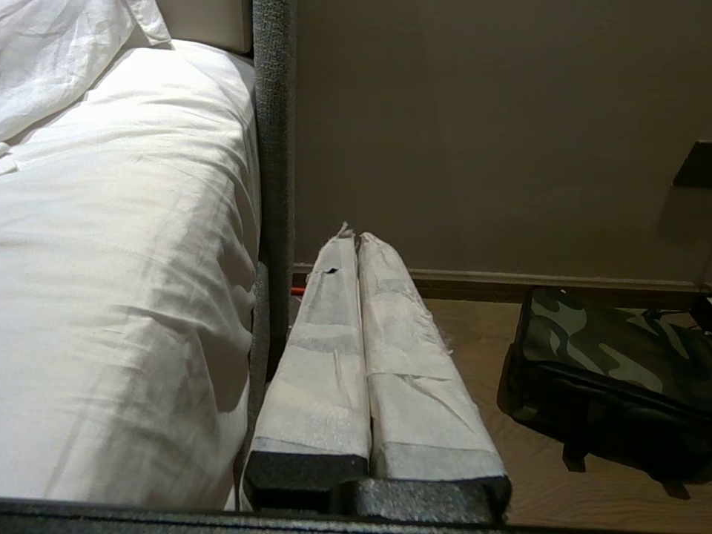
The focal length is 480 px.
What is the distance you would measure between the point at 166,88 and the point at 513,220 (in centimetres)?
75.6

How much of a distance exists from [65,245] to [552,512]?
798 millimetres

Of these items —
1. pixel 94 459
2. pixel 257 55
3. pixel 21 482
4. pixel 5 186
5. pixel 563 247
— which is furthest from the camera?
pixel 563 247

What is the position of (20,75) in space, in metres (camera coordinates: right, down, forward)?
(-0.295, -0.169, 0.398)

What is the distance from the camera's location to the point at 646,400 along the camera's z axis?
77.5 centimetres

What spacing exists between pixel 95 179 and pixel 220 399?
200 mm

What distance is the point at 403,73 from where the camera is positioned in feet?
2.717

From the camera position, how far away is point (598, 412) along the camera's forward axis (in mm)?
808

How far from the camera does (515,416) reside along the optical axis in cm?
90.6

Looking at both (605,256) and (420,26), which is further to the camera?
(605,256)

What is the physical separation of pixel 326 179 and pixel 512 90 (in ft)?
1.185

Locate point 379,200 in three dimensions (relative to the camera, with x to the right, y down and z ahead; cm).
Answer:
(4.4, -13.4, 98.5)

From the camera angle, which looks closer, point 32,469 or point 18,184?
point 32,469

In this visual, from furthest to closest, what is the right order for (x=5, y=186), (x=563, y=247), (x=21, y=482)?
(x=563, y=247) > (x=5, y=186) > (x=21, y=482)

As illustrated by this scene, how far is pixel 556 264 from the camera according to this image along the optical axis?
110.8cm

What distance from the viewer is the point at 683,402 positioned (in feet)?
2.531

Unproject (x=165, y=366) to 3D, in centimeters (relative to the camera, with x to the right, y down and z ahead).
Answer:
(-10.9, 5.6, 26.5)

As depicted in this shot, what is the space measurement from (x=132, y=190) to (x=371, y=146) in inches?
24.36

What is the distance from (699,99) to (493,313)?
53.4cm

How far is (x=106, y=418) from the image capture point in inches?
8.45

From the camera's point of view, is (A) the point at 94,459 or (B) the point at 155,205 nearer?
(A) the point at 94,459

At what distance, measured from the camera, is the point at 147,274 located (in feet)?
0.946

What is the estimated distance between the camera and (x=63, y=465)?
188 mm
